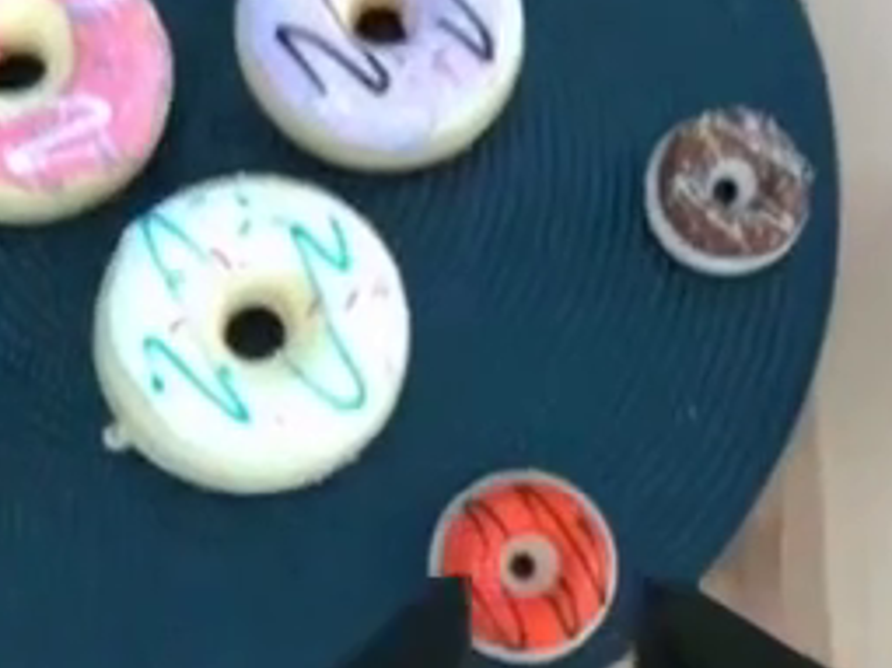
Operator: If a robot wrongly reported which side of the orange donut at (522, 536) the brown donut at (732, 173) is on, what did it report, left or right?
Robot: Left.
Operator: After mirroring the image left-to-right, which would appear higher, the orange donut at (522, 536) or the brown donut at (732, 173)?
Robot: The brown donut.
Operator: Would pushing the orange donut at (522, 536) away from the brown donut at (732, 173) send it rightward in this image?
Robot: No.
